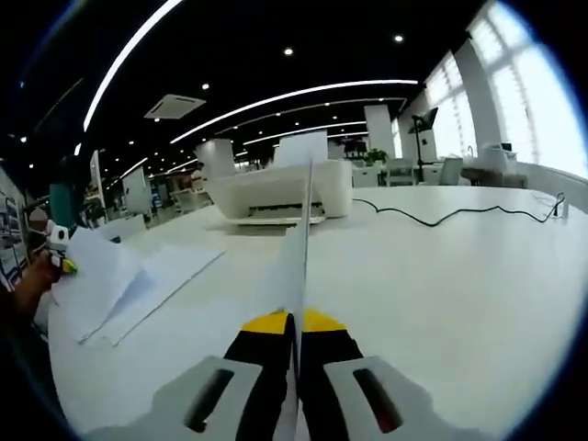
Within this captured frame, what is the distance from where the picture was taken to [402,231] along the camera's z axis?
1.112 feet

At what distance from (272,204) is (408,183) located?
285.9 centimetres

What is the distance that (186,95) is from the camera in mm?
2346

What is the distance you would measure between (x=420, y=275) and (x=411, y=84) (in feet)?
16.63

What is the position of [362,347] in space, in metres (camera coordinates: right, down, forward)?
(0.057, 0.102, 0.128)

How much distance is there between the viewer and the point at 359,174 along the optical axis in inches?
112.75

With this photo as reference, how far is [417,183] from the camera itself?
95.68 inches

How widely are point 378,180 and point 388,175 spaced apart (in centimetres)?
24.0

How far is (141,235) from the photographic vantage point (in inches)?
26.03

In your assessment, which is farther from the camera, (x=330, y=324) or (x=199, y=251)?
(x=199, y=251)

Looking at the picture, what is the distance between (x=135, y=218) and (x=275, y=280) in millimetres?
2241

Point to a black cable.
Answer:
[460, 210]

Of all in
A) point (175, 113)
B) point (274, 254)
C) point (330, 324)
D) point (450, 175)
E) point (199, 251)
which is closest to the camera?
point (330, 324)

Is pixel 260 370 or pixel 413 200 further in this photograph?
pixel 413 200

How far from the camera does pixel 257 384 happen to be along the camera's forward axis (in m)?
0.05

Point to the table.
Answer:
[478,276]

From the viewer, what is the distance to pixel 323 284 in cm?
23.0

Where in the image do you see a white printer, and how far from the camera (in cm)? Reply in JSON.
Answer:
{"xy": [285, 188], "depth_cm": 50.7}

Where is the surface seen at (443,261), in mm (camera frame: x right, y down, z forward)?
(215, 54, 212)

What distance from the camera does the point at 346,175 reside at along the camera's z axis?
1.485 ft
